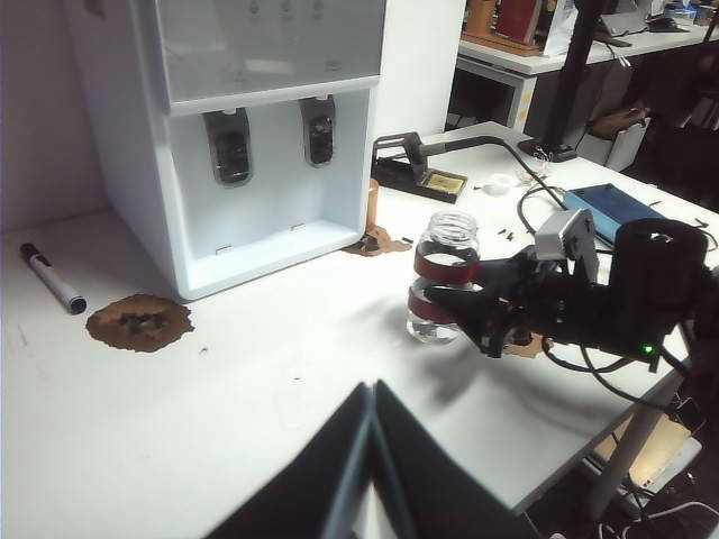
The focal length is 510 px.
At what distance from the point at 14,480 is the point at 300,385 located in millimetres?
242

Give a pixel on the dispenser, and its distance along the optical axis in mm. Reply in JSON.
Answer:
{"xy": [247, 122], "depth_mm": 524}

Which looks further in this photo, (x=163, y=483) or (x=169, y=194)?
(x=169, y=194)

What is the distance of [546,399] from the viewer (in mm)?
499

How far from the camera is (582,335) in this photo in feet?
1.38

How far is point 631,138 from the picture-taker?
2369 mm

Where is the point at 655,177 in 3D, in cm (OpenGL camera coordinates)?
(129.4, 42.4, -232.0)

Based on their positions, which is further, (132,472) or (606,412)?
(606,412)

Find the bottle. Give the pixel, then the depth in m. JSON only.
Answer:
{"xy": [444, 281], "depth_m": 0.470}

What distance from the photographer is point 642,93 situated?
7.714 feet

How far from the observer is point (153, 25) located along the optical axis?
1.364 feet

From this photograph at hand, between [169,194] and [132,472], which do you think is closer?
[132,472]

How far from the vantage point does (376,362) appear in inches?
20.68

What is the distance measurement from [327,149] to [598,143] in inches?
83.18

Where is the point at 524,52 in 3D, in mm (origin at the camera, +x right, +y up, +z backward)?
(497, 707, -1650)

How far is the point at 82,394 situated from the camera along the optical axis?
47.8 cm

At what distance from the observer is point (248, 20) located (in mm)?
453

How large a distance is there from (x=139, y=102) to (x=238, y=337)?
0.816 ft

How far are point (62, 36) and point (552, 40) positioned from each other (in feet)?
4.80
